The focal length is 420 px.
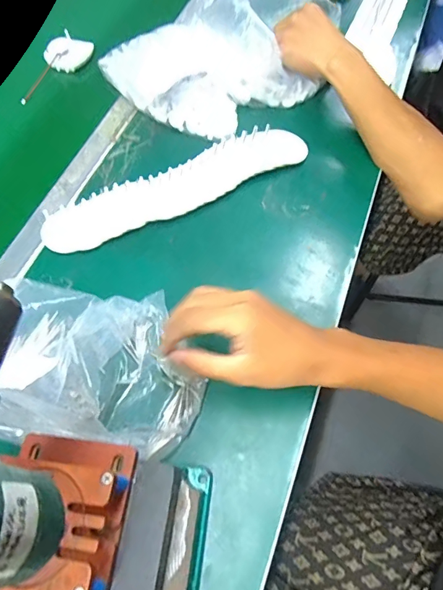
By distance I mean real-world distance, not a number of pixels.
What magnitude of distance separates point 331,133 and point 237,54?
158mm

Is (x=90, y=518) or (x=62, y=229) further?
(x=62, y=229)

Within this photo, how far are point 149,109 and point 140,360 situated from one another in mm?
356

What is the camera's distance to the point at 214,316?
321mm

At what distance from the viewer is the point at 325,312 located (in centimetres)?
41.5

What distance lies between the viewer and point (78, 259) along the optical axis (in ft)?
1.552

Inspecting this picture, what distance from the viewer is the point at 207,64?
550mm

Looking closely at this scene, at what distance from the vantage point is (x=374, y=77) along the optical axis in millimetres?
489

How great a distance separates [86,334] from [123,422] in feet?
0.330

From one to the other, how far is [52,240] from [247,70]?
0.331 m

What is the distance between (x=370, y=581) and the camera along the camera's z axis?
0.424 m

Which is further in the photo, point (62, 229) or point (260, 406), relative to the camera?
point (62, 229)

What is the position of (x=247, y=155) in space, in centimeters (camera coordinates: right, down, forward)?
(3.1, -16.9, 50.5)

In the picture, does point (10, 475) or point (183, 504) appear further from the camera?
point (183, 504)

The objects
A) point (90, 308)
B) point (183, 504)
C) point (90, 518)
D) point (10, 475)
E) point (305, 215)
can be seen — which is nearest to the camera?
point (10, 475)

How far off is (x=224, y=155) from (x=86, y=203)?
6.69 inches

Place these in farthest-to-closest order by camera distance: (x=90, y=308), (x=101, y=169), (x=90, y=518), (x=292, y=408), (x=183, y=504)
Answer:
(x=101, y=169)
(x=90, y=308)
(x=292, y=408)
(x=183, y=504)
(x=90, y=518)

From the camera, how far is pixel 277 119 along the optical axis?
1.811 ft

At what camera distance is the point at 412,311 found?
46.00 inches

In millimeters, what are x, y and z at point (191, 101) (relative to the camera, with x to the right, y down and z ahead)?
(-40, -258, 556)

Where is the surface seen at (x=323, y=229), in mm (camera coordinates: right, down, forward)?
(114, -74, 469)

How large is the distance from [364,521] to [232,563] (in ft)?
0.697

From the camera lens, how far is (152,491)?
0.984 feet
